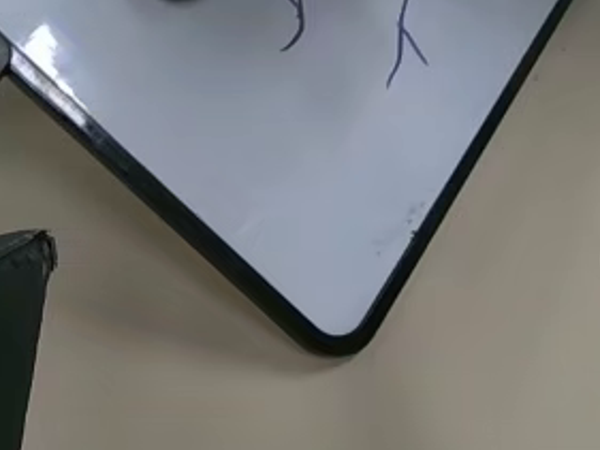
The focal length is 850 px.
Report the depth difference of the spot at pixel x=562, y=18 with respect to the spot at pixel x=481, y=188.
4.0 centimetres farther.
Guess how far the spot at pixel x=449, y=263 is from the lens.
23.6 centimetres, roughly.
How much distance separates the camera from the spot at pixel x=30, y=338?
Somewhere near 9.4 centimetres.
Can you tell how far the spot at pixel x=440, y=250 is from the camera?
It's about 23.9 centimetres away.
